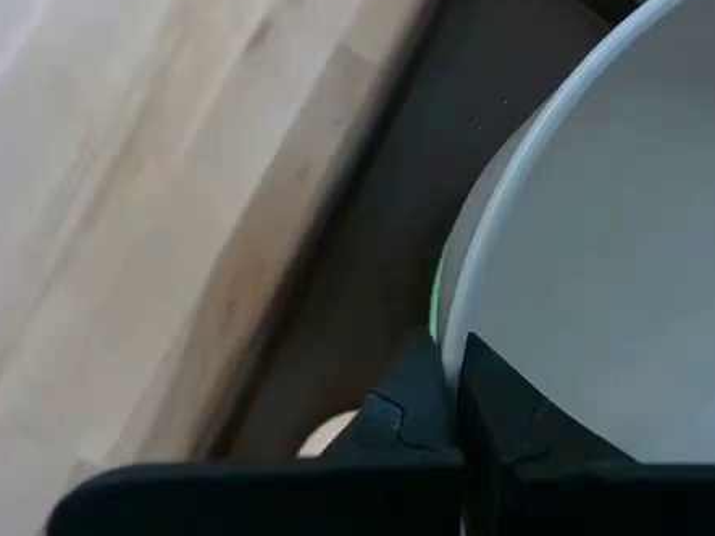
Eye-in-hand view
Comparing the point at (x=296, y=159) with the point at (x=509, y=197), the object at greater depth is the point at (x=296, y=159).
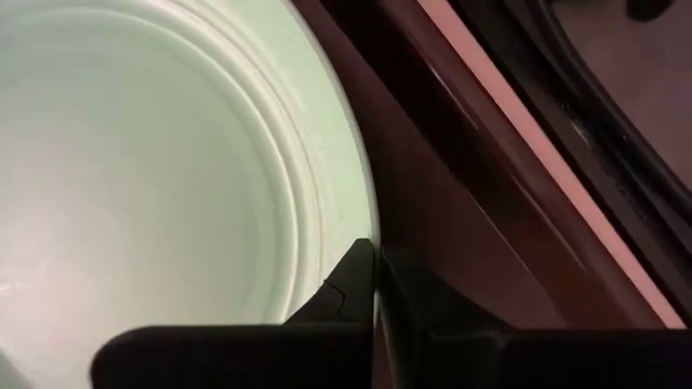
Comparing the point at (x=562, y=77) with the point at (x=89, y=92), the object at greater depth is the point at (x=89, y=92).
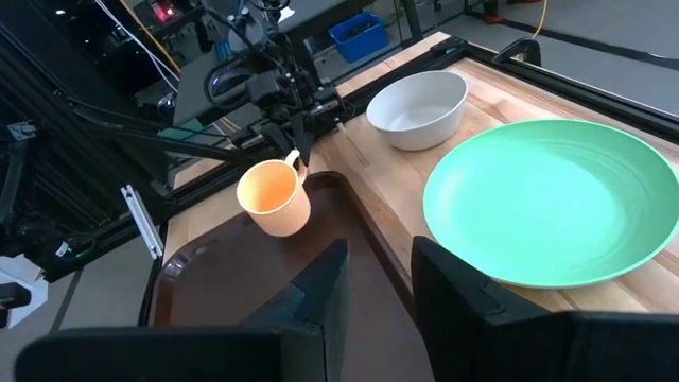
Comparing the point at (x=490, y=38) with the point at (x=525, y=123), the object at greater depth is the point at (x=490, y=38).
